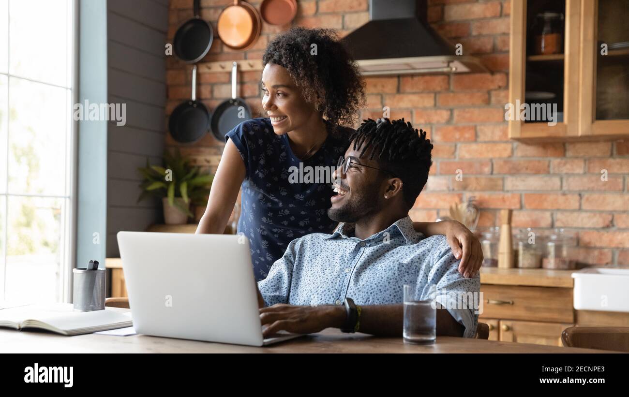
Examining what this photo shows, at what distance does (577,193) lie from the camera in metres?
3.26

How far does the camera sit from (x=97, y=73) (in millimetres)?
3523

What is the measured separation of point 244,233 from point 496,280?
3.69 ft

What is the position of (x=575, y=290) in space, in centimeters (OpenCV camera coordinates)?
(102, 36, 273)

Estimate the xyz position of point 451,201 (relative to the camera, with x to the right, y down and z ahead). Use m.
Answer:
(0.68, 0.02, 3.46)

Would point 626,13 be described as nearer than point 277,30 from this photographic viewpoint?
Yes

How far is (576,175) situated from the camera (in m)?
3.26

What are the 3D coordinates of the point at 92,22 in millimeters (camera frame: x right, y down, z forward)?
(-1127, -893, 3537)

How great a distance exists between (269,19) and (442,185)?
131 centimetres

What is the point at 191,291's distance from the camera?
129 centimetres

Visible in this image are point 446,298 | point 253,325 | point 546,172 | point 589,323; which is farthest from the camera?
point 546,172

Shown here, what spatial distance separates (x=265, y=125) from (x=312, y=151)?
173mm

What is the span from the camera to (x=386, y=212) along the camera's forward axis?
6.00 ft

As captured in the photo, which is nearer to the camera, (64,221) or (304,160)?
(304,160)

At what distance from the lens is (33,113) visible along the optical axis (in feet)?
11.0

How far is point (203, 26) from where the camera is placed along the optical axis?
12.9ft

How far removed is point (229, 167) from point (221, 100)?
1.88m

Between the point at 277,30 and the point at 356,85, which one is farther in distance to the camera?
the point at 277,30

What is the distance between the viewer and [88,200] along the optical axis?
3543mm

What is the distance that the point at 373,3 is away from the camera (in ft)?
11.0

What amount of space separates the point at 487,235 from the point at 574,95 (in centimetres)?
76

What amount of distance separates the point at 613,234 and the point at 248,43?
2.10m

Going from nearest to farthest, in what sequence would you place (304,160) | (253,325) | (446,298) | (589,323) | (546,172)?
(253,325) < (446,298) < (304,160) < (589,323) < (546,172)
